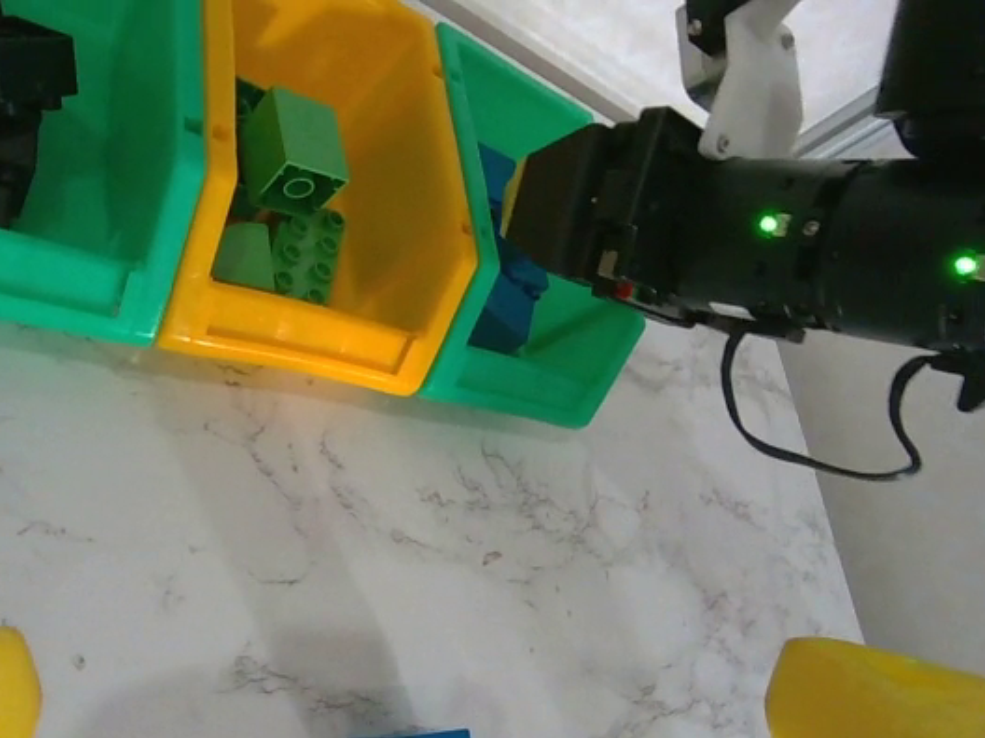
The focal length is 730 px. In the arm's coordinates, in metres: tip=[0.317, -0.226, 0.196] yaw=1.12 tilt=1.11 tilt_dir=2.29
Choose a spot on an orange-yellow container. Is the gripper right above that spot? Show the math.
Orange-yellow container: pixel (360, 355)
Going straight down, the gripper lands at: (43, 735)
Gap right in the picture ≈ 0.084 m
Gap up in the picture ≈ 0.153 m
Picture right, in the arm's axes = (cos(yaw), sin(yaw)) = (cos(1.12), sin(1.12)) = (0.436, 0.900)
Picture up, in the arm's axes = (-sin(yaw), cos(yaw)) = (-0.900, 0.436)
Move = gap right * picture right + gap up * picture up = 0.084 * (0.436, 0.900) + 0.153 * (-0.900, 0.436) = (-0.101, 0.142) m
Target = tip + move = (0.317, -0.226) + (-0.101, 0.142) = (0.216, -0.084) m
Length of the move = sqrt((-0.101)^2 + 0.142^2) = 0.174 m
Lined up (within 0.02 m)? 0.174 >= 0.02, so no
